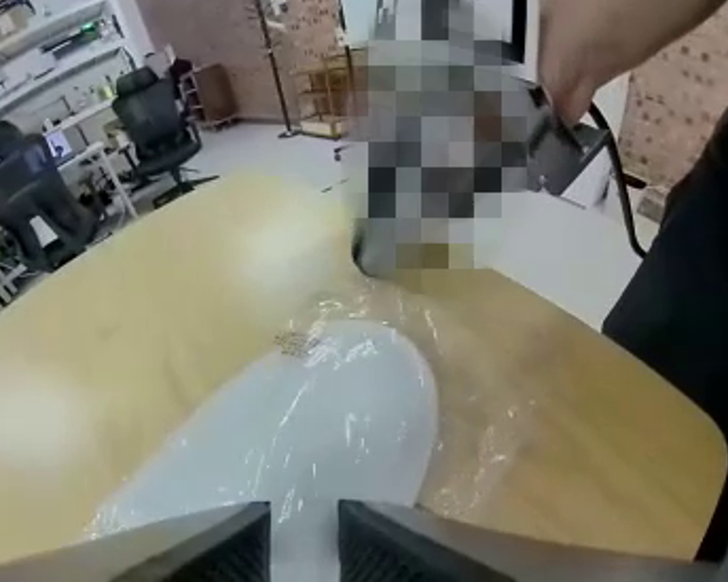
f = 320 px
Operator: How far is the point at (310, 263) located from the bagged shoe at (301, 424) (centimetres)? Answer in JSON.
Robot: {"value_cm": 14.1}
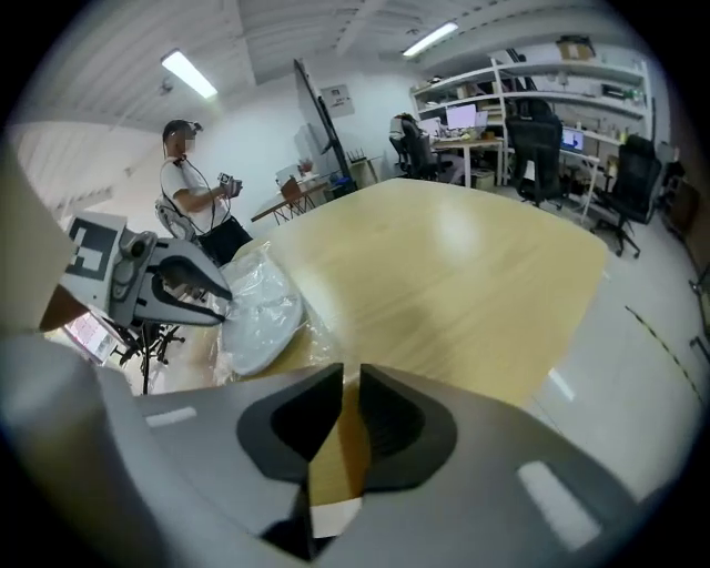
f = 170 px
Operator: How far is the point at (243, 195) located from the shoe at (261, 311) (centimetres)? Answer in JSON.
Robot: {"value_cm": 331.9}
